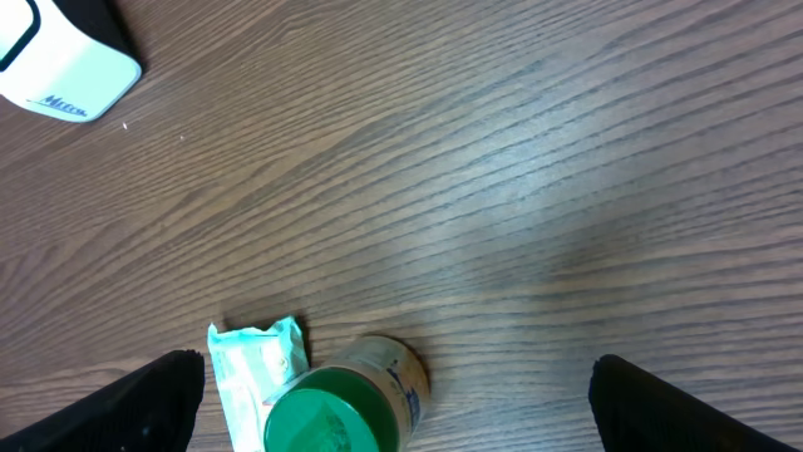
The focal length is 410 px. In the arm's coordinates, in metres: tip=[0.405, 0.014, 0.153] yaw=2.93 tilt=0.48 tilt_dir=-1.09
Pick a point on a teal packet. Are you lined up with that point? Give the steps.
Teal packet: pixel (257, 364)
Going straight down, the gripper lands at: (483, 266)
Offset right in the picture ≈ -0.146 m
Offset up in the picture ≈ -0.071 m
Picture right, in the arm's axes = (cos(yaw), sin(yaw)) = (cos(2.93), sin(2.93)) = (-0.978, 0.210)
Picture up, in the arm's axes = (-sin(yaw), cos(yaw)) = (-0.210, -0.978)
Move = offset right * picture right + offset up * picture up = -0.146 * (-0.978, 0.210) + (-0.071) * (-0.210, -0.978) = (0.158, 0.039) m
New position = tip + move = (0.405, 0.014) + (0.158, 0.039) = (0.563, 0.053) m
Distance to move = sqrt(0.158^2 + 0.039^2) = 0.163 m
Lined up (within 0.02 m)? 0.163 >= 0.02, so no
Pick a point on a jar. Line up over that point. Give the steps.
Jar: pixel (345, 408)
Going straight down, the gripper lands at: (483, 266)
Offset right in the picture ≈ -0.052 m
Offset up in the picture ≈ -0.057 m
Picture right, in the arm's axes = (cos(yaw), sin(yaw)) = (cos(2.93), sin(2.93)) = (-0.978, 0.210)
Picture up, in the arm's axes = (-sin(yaw), cos(yaw)) = (-0.210, -0.978)
Move = offset right * picture right + offset up * picture up = -0.052 * (-0.978, 0.210) + (-0.057) * (-0.210, -0.978) = (0.063, 0.045) m
New position = tip + move = (0.405, 0.014) + (0.063, 0.045) = (0.468, 0.059) m
Distance to move = sqrt(0.063^2 + 0.045^2) = 0.077 m
Already lined up (within 0.02 m)? 0.077 >= 0.02, so no
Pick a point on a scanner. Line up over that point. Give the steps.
Scanner: pixel (63, 63)
Going straight down, the gripper lands at: (483, 266)
Offset right in the picture ≈ -0.293 m
Offset up in the picture ≈ 0.136 m
Picture right, in the arm's axes = (cos(yaw), sin(yaw)) = (cos(2.93), sin(2.93)) = (-0.978, 0.210)
Picture up, in the arm's axes = (-sin(yaw), cos(yaw)) = (-0.210, -0.978)
Move = offset right * picture right + offset up * picture up = -0.293 * (-0.978, 0.210) + 0.136 * (-0.210, -0.978) = (0.258, -0.195) m
New position = tip + move = (0.405, 0.014) + (0.258, -0.195) = (0.663, -0.181) m
Distance to move = sqrt(0.258^2 + (-0.195)^2) = 0.323 m
Already lined up (within 0.02 m)? 0.323 >= 0.02, so no
